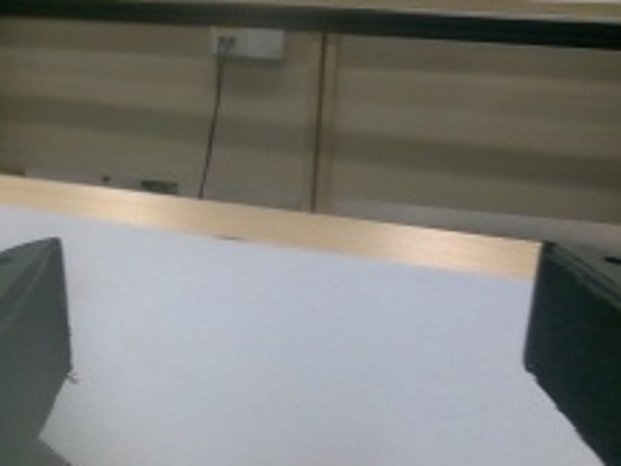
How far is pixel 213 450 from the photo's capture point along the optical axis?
23.2 centimetres

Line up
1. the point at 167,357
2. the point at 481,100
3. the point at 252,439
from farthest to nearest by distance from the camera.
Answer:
the point at 481,100 → the point at 167,357 → the point at 252,439

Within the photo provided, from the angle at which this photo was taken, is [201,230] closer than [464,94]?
Yes

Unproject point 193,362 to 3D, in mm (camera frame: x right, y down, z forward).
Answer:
(-55, 60, 279)

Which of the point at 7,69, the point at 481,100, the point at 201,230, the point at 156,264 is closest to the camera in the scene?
the point at 156,264

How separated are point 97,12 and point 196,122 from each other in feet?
1.643

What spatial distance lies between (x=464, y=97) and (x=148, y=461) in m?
1.306

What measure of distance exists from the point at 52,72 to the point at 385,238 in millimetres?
1410

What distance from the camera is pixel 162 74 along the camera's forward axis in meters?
1.523

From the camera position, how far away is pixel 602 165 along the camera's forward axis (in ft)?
4.628

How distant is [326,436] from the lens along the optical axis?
0.244 meters

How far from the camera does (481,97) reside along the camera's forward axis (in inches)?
55.08

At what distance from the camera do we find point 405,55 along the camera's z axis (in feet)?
4.580

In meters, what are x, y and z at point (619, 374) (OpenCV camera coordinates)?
(0.038, 0.018, 0.082)

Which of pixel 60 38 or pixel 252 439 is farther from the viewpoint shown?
pixel 60 38

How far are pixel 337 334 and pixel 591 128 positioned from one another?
125.1 centimetres

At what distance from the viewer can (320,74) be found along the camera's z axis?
4.773 feet

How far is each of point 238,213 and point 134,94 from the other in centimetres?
119.9

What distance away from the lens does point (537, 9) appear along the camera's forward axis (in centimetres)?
112.1

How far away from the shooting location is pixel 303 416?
0.253m

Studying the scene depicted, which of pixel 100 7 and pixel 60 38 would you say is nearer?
pixel 100 7

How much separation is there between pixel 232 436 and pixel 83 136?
61.54 inches

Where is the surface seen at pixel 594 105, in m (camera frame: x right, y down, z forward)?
(0.590, -0.267, 1.359)
